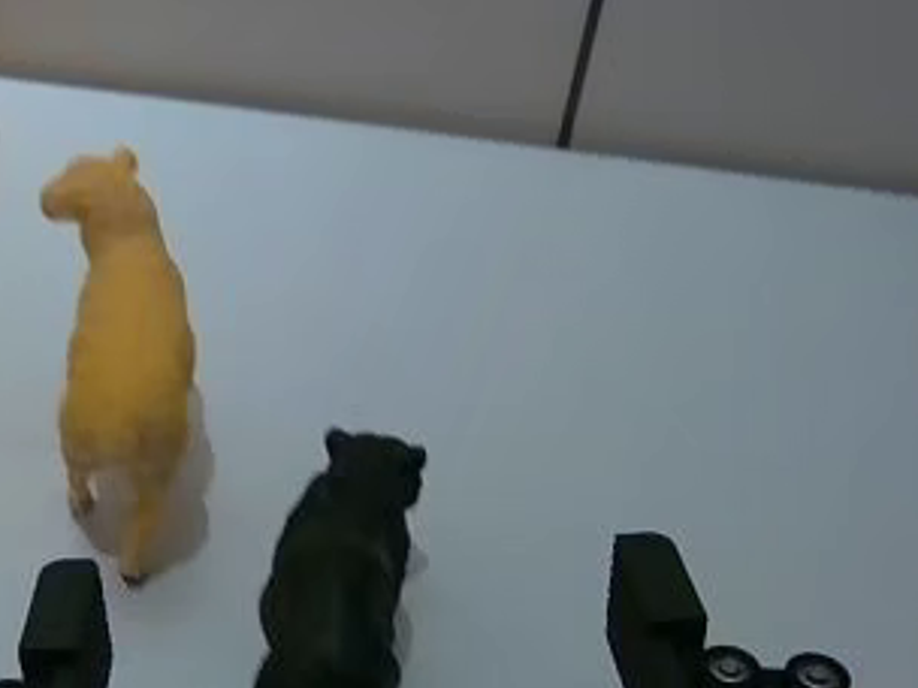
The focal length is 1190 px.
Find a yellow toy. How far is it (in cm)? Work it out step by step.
Pixel: (131, 351)
Opposite edges: (110, 156), (141, 580)
Apparent span = sqrt((141 - 110)**2 + (580 - 156)**2) = 425 px
Actual span ~ 10.0 cm
Depth = focal length * actual span / apparent span = 1190 * 10.0 / 425 = 28.0 cm
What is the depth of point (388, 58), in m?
0.430
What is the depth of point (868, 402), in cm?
35.2
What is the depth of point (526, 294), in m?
0.377
